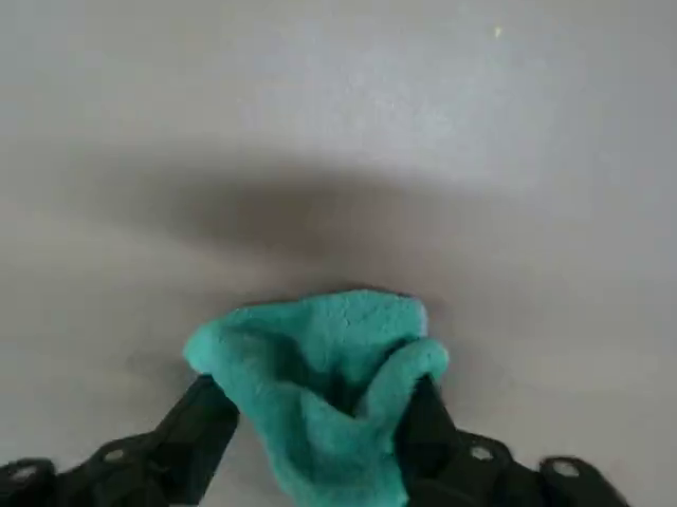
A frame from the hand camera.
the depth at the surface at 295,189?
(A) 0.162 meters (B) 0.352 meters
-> A
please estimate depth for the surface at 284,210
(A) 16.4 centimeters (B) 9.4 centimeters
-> A
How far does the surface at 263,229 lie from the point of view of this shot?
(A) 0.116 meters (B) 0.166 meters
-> B
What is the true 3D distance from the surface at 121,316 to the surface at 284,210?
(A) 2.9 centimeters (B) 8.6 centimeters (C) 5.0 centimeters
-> B
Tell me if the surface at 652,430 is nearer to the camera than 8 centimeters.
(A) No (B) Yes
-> A
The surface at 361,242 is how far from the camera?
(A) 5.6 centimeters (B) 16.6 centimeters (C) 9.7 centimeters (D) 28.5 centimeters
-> B
